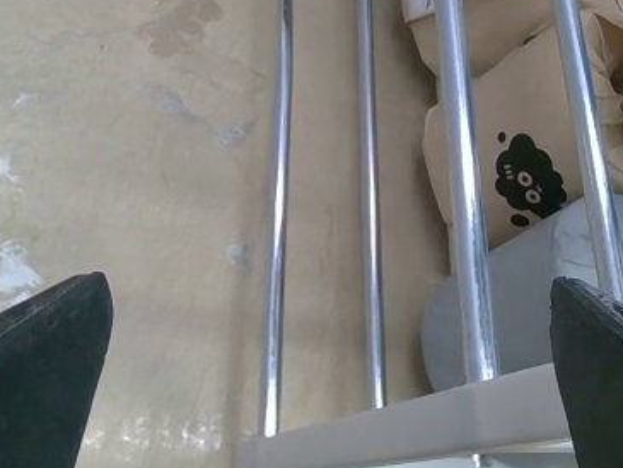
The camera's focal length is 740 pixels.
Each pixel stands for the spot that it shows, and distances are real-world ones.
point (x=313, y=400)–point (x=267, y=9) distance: 238 mm.
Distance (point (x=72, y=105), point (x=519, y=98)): 232 mm.
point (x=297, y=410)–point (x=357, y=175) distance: 144 mm.
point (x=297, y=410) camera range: 383 mm.
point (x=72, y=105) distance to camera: 383 mm.
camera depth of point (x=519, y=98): 374 mm.
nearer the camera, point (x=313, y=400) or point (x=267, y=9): Point (x=313, y=400).
